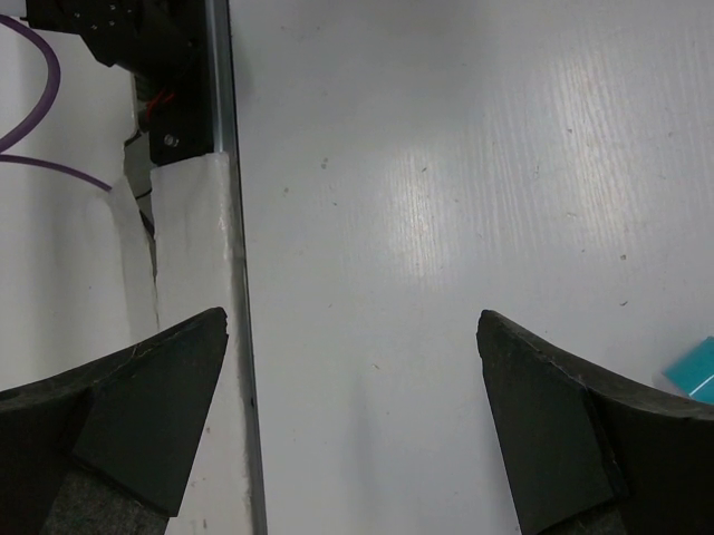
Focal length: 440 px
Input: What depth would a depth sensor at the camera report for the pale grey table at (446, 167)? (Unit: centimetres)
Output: roughly 31.2 cm
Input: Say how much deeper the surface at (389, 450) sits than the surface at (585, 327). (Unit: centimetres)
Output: roughly 4.3 cm
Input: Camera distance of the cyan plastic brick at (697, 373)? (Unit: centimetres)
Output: roughly 22.0 cm
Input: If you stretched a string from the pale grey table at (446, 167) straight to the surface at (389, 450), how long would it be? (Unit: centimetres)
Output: roughly 20.7 cm
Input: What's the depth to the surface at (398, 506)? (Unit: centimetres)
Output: roughly 30.8 cm
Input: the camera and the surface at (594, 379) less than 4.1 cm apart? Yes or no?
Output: no
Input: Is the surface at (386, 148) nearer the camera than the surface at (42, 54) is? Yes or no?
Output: yes
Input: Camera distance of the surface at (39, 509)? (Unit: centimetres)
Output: roughly 6.9 cm
